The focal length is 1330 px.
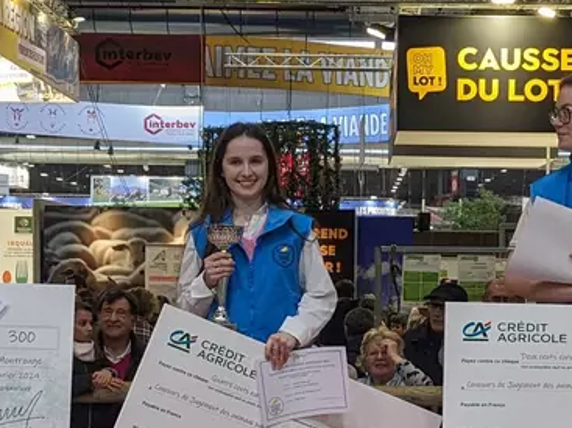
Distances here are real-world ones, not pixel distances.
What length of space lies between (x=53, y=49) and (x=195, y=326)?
1178 centimetres

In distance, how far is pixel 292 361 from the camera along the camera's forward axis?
135 inches

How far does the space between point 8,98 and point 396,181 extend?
943 inches

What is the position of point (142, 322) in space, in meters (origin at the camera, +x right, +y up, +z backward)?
(-0.78, -0.59, -7.17)

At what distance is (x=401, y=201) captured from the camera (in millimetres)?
36759

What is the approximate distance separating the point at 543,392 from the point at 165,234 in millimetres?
8754

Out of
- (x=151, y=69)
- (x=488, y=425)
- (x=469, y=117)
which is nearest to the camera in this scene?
(x=488, y=425)

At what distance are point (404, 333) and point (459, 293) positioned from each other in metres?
0.53

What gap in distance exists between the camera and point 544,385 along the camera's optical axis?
11.1 ft

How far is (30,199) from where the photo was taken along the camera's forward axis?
1283 inches

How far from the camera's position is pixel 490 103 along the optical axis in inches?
440

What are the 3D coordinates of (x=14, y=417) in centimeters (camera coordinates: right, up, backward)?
(-70, -53, -341)

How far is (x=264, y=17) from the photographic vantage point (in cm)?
1934

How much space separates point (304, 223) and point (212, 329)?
0.37 meters

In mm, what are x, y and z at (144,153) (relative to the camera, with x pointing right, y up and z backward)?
(-3349, 1435, -31300)

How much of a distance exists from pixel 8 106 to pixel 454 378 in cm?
2337

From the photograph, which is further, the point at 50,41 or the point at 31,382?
the point at 50,41

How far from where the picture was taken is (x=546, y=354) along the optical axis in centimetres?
337

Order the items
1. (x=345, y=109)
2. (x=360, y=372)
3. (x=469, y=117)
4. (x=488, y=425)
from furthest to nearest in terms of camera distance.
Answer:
(x=345, y=109), (x=469, y=117), (x=360, y=372), (x=488, y=425)

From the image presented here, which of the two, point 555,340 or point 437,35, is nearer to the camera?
point 555,340

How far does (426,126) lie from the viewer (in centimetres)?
1109

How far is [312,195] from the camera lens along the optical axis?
10.6m
